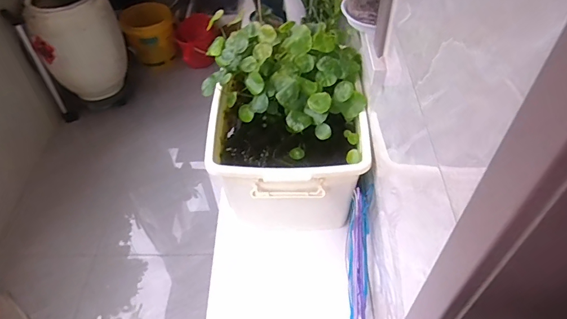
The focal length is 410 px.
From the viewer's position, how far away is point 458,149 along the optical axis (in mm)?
469

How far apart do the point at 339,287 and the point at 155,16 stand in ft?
5.398

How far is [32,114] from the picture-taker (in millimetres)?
1645

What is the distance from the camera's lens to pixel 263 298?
42.01 inches

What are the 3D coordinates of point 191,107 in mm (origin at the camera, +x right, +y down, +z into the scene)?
(-591, -335, 2627)

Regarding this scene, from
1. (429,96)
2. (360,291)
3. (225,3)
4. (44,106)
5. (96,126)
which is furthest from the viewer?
(225,3)

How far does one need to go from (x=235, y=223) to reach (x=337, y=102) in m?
0.421

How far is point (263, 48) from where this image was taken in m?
1.054

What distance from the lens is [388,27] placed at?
0.776 metres

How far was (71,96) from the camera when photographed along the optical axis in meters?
1.860

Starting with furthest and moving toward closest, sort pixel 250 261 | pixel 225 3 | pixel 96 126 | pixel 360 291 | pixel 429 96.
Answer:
pixel 225 3
pixel 96 126
pixel 250 261
pixel 360 291
pixel 429 96

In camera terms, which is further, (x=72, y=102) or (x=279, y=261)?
(x=72, y=102)

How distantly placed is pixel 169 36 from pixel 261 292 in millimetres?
1560

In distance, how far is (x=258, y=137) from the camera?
3.617 ft

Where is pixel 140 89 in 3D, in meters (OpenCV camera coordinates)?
(-0.767, -0.375, 2.189)

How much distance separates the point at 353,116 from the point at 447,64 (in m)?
0.576

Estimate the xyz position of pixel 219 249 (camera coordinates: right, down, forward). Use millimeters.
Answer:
(-171, 241, 1097)

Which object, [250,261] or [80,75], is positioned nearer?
[250,261]

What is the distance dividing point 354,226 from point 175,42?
1600 mm

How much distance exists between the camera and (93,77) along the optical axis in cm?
181.3

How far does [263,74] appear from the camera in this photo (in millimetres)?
1110

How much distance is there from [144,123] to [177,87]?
0.968 feet

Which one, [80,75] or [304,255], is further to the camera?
[80,75]
